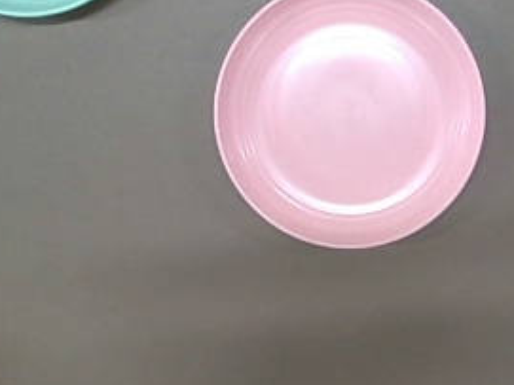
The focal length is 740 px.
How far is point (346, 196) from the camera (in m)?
0.566
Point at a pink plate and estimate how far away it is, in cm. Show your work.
Location: (349, 90)
Edges: (215, 112), (484, 112)
Size in the image = 484 - 215 = 269 px
Actual size ≈ 19.8 cm
Distance = focal length * actual size / size in the image = 740 * 19.8 / 269 = 54.5 cm
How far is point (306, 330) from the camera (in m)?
0.590
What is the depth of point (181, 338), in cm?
59.3
